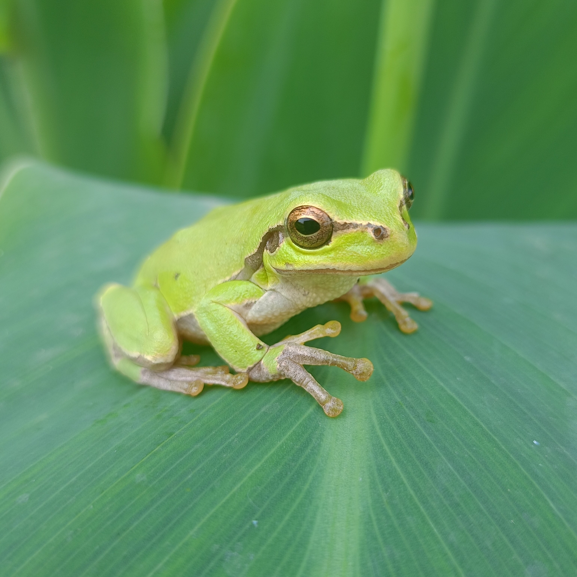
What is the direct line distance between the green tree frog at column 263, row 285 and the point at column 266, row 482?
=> 0.027 meters
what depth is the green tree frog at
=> 0.080 meters
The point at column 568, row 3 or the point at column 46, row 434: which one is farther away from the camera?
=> the point at column 568, row 3
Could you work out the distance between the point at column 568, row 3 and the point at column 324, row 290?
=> 0.057 meters
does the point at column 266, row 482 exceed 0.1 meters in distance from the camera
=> no
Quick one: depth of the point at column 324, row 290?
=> 0.077 meters
